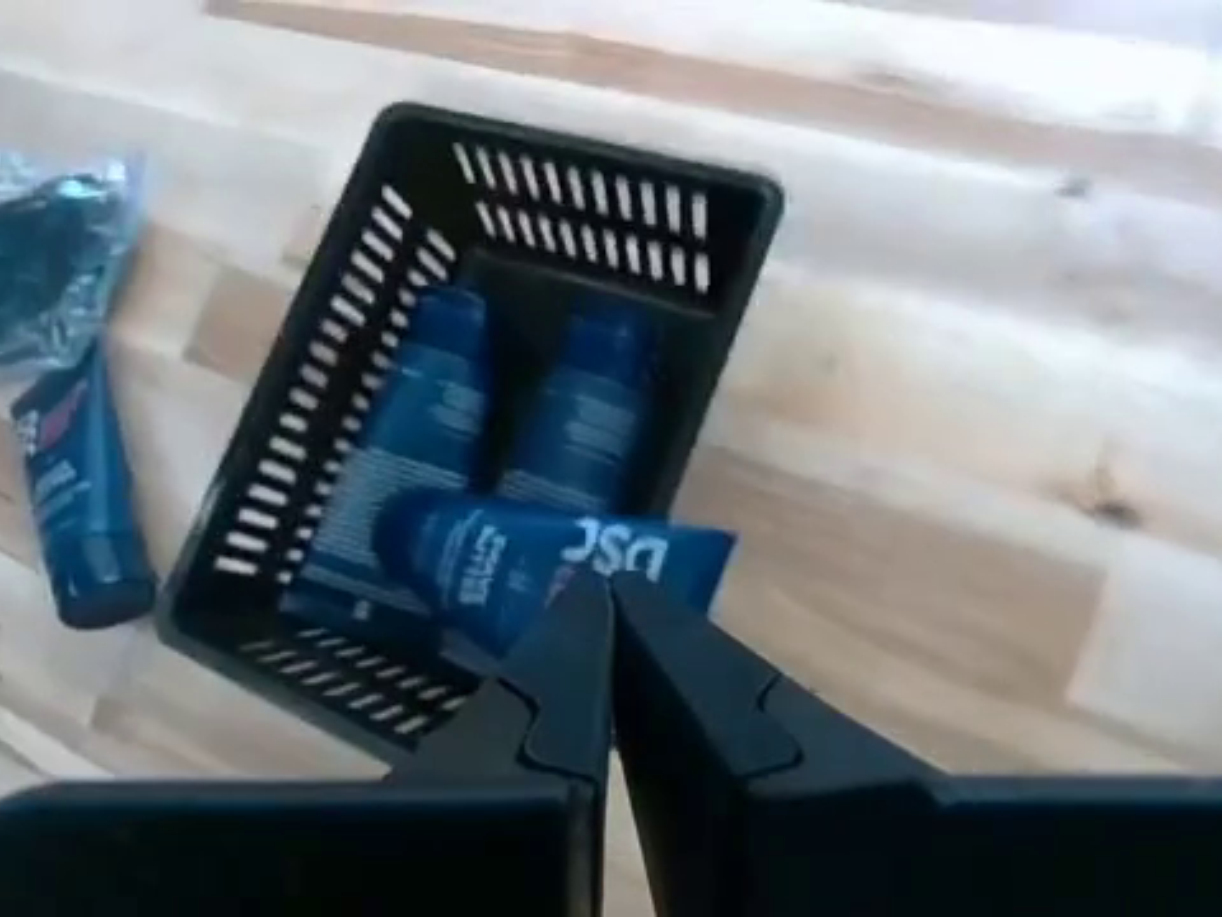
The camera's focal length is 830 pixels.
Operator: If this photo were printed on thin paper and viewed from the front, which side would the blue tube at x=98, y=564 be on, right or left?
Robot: Left.
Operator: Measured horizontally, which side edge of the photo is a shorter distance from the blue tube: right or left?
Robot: Left.
